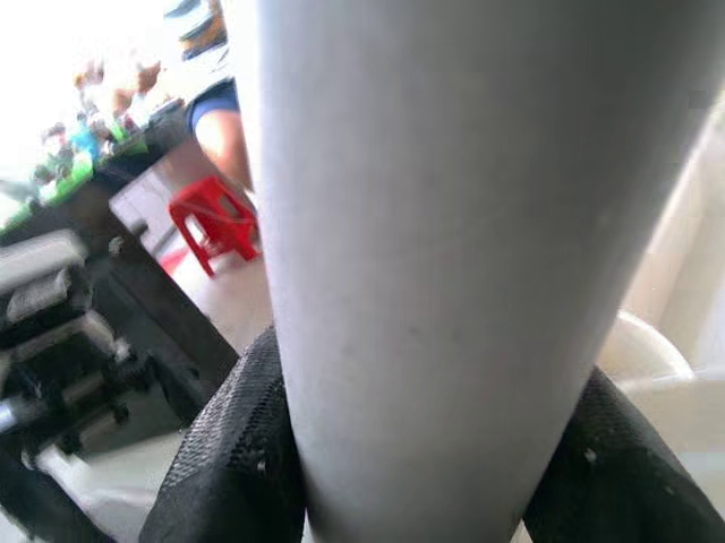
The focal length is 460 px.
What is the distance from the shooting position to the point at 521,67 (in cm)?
3.7

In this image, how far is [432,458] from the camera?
0.177 feet

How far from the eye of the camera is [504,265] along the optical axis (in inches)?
1.78

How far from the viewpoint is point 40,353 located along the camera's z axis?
224 mm

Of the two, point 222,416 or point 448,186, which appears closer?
point 448,186

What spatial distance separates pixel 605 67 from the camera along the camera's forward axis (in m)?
0.037

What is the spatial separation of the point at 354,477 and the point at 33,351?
227 millimetres

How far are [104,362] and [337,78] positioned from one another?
0.813ft

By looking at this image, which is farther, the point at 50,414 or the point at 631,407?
the point at 50,414

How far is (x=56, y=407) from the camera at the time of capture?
223mm

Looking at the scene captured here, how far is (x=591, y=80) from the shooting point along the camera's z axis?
37mm

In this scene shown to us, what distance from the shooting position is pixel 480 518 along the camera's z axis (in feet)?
0.199

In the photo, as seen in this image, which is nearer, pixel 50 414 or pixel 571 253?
pixel 571 253

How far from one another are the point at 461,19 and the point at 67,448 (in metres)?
0.275

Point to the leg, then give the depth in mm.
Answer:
(454, 248), 45 mm

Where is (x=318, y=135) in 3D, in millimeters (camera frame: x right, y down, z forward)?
(-4, -12, 42)

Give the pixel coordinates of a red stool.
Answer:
(214, 231)

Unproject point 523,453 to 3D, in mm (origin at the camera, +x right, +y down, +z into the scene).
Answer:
(20, 23, 56)
